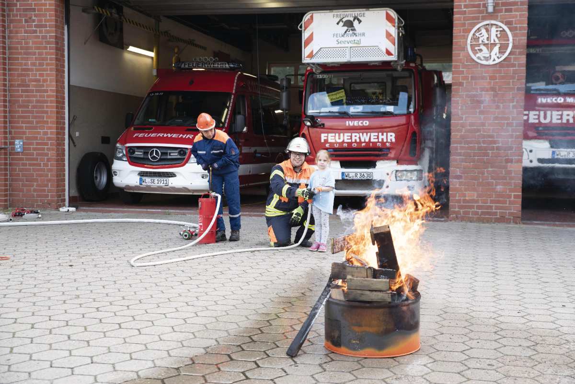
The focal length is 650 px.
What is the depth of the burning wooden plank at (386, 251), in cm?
461.7
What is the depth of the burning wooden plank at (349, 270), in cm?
462.1
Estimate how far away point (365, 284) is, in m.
4.316
